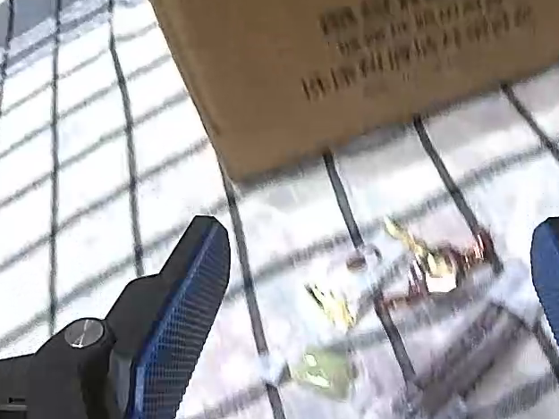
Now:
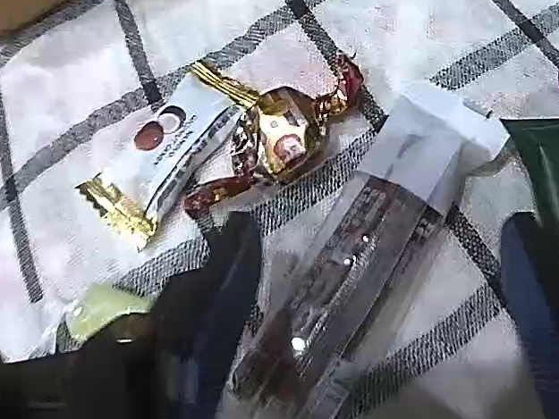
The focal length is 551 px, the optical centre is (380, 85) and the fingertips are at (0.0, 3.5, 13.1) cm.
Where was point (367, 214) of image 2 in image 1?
[486, 320]
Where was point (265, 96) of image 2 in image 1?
[432, 247]
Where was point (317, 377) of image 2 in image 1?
[444, 407]
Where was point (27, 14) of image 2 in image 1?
[261, 168]
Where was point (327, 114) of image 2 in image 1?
[470, 263]
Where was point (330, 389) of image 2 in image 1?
[450, 416]
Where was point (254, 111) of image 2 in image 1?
[425, 256]
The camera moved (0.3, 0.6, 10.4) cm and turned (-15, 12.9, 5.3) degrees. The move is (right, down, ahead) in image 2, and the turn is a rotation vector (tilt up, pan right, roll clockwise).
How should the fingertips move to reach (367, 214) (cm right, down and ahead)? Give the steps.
Match in image 1: (486, 320)
Lens distortion: too large to triangulate
Estimated depth ≈ 13.2 cm
Right of the camera = (x - centre x) * depth / focal length = (367 - 380) * 13.2 / 551 = -0.3 cm
Down from the camera = (y - centre y) * depth / focal length = (214 - 85) * 13.2 / 551 = 3.1 cm
Offset = (right, down, depth) - fingertips = (-0.3, 3.1, 13.2) - (0.0, 3.5, 13.1) = (-0.3, -0.4, 0.1) cm
Is that point where the fingertips would close? yes
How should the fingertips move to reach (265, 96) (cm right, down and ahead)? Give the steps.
Match in image 1: (432, 247)
Lens distortion: too large to triangulate
Estimated depth ≈ 14.5 cm
Right of the camera = (x - centre x) * depth / focal length = (265 - 380) * 14.5 / 551 = -3.0 cm
Down from the camera = (y - centre y) * depth / focal length = (96 - 85) * 14.5 / 551 = 0.3 cm
Offset = (right, down, depth) - fingertips = (-3.0, 0.3, 14.5) - (0.0, 3.5, 13.1) = (-3.0, -3.2, 1.4) cm
Is that point where the fingertips would close? no
